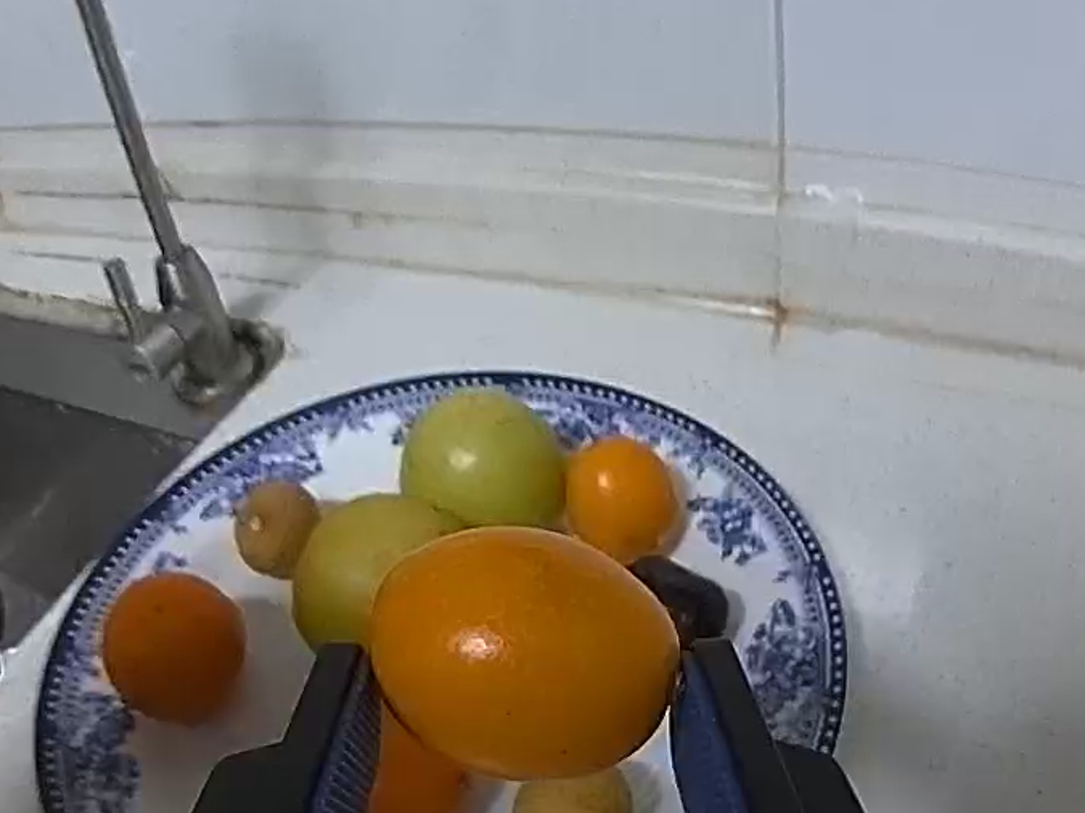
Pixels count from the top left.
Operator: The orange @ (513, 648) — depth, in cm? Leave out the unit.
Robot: 10.4
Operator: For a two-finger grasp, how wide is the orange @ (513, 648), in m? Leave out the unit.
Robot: 0.035
